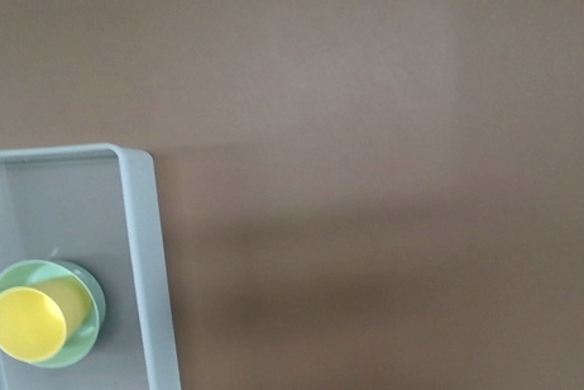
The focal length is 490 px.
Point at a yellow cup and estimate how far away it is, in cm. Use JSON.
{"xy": [33, 319], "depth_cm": 47.5}
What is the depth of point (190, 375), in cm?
58.0
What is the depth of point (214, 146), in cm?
51.8
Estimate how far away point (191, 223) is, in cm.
53.8
